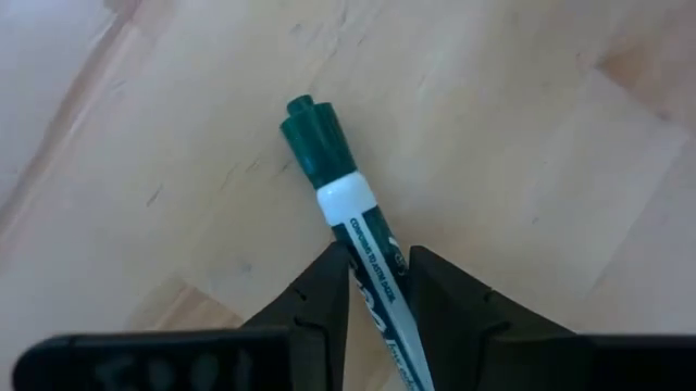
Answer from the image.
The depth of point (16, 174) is twelve centimetres.
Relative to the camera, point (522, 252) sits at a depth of twelve centimetres.
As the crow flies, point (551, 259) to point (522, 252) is one centimetre.
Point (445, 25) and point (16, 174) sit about sixteen centimetres from each other.
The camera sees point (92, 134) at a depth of twelve centimetres.
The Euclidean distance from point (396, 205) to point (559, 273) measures six centimetres.
